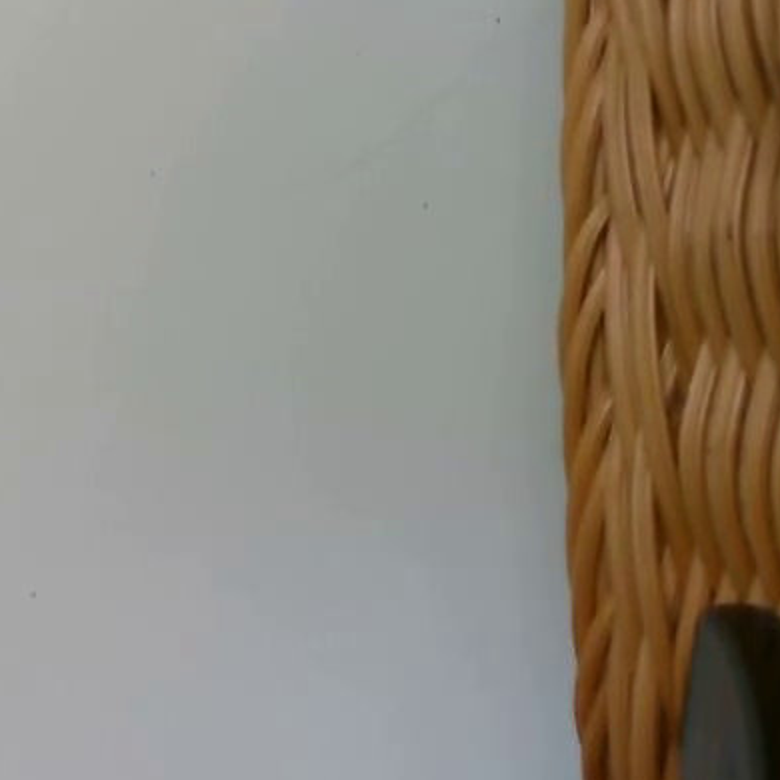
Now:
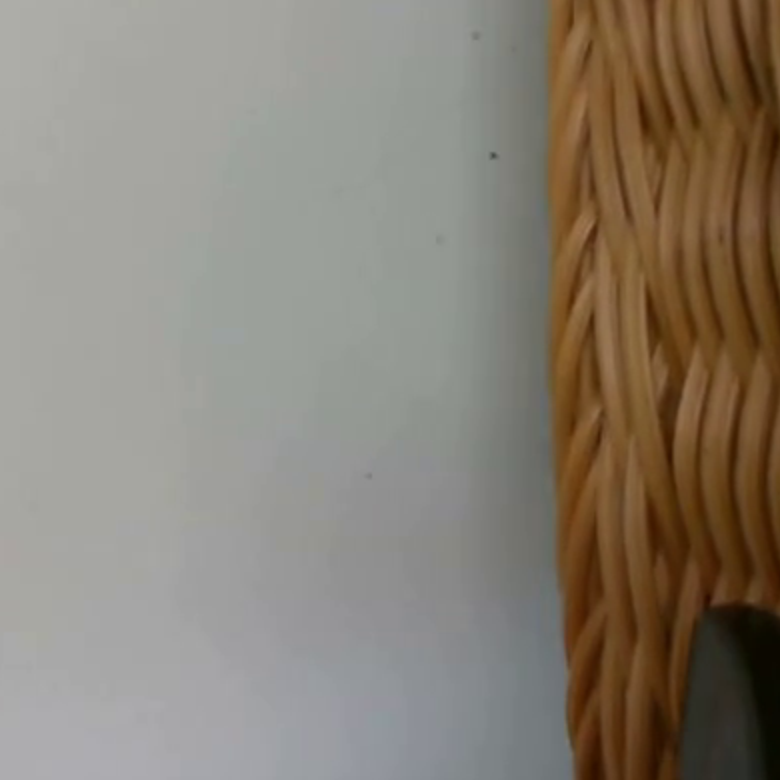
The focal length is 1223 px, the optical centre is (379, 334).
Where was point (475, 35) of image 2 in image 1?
out of view
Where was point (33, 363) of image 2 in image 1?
[164, 64]
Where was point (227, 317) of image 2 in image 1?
[315, 55]
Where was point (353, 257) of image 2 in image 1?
[422, 24]
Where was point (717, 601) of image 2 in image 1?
moved
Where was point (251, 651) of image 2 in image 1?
[323, 321]
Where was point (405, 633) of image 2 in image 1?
[453, 337]
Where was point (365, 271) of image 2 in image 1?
[431, 37]
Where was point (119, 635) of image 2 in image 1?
[219, 284]
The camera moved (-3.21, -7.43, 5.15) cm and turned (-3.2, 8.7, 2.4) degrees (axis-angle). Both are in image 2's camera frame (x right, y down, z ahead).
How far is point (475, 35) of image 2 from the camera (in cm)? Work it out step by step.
Match in image 1: out of view, so can't triangulate
Depth by eye ~ 24.9 cm
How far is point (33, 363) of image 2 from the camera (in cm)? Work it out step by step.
Match in image 1: (164, 64)
Lens distortion: small
Corrected for the turn = (164, 64) rotated by (3.2, -8.7, -2.4) degrees = (-52, -7)
Disparity in y = -7 - 363 = -370 px
Pixels from centre = -7 - 334 = -341 px
Depth = (focal length * move down - pixels from centre * move ahead) / disparity = (1223 * (-7.43) - (-341) * 5.15) / (-370) = (-9086.89 - (-1756.15)) / (-370) = -7330.74 / (-370) = 19.8 cm
